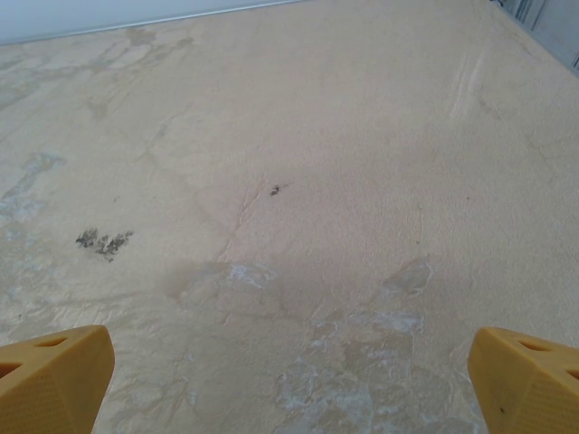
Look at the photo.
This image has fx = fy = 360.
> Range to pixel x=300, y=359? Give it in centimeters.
Looks like 14.9 centimetres.
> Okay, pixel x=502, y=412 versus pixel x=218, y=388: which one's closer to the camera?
It looks like pixel x=502, y=412 is nearer.
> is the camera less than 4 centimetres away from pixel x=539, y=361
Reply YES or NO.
NO.
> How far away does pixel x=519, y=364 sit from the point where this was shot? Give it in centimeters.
7.5 centimetres from the camera.
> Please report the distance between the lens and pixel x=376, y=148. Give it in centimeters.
Estimated at 22.2 centimetres.
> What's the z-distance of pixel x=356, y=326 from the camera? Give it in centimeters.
15.6 centimetres.
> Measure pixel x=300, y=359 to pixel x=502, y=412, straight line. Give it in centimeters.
About 8.2 centimetres, straight-line.
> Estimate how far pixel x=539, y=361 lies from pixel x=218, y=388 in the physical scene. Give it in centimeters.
About 11.6 centimetres.
